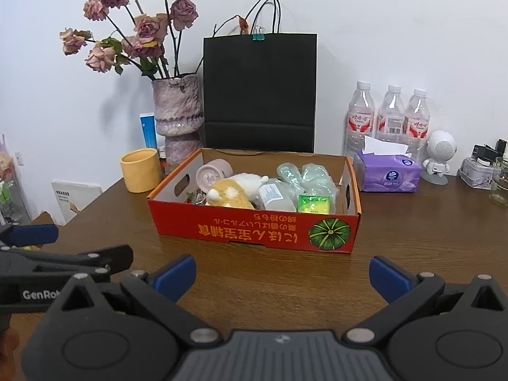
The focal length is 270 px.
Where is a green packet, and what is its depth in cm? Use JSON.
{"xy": [315, 205], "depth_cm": 41.2}
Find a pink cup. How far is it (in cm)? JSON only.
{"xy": [218, 169], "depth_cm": 46.1}
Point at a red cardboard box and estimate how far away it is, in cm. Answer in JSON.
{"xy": [176, 217], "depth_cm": 39.8}
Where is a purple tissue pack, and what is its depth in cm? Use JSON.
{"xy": [393, 174], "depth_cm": 54.0}
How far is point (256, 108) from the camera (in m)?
0.562
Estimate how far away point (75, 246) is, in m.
0.377
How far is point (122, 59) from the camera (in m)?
0.485
